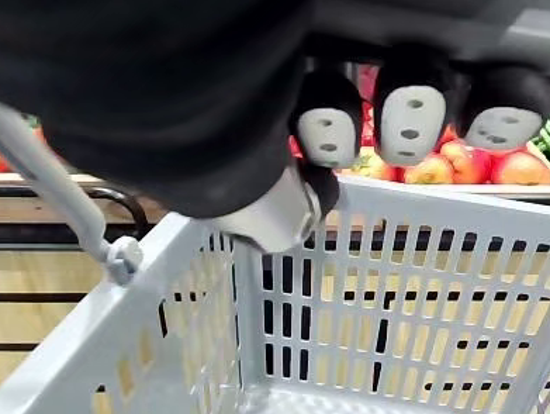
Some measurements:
- measured depth of the spot at (x=145, y=221): 47.1 centimeters
- the spot at (x=118, y=307) depth: 17.3 centimeters
- distance camera to the spot at (x=525, y=402): 31.4 centimeters
